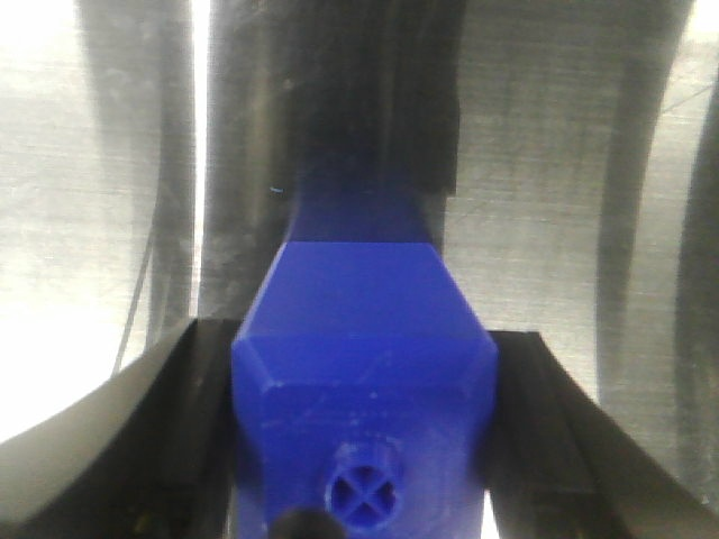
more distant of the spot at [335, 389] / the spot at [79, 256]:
spot at [79, 256]
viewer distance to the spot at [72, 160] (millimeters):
157
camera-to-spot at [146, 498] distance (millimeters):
75
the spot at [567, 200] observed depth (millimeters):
159
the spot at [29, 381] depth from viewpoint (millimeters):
177
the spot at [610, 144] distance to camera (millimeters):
156
